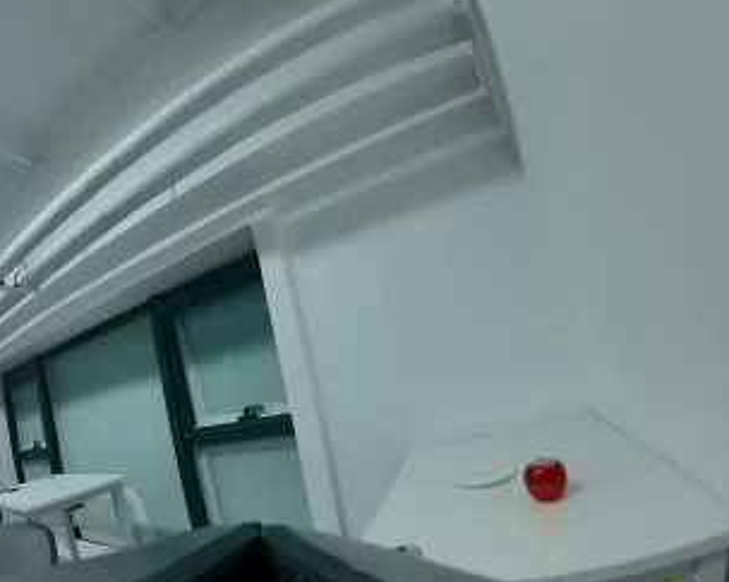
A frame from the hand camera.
Q: Is the apple seen at (547,482) nearer the camera than the point at (133,20), or is it the reverse?
A: apple seen at (547,482)
Q: What's the distance from my viewpoint to the point at (291,336), in meters? Roughly is fine. Number only.
A: 1.4
Q: How far from the camera would you say the point at (190,319) is, in meters? Roughly is fine. Number only.
A: 2.0
Q: Give an estimate of the distance between the point at (291,336) and the point at (133,20). (in meters) Roughly is fine. Number only.
A: 2.2
